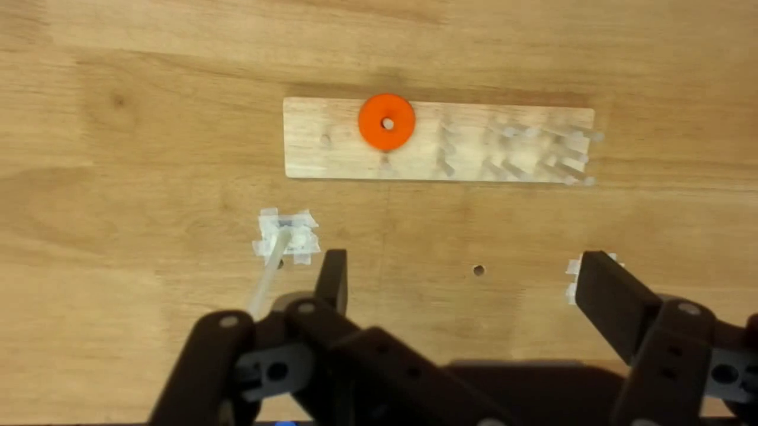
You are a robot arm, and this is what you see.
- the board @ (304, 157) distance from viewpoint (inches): 11.6
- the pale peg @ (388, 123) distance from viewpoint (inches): 11.4
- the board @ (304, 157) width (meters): 0.054
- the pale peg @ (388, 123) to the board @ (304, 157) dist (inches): 2.4
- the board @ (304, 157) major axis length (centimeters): 22.5
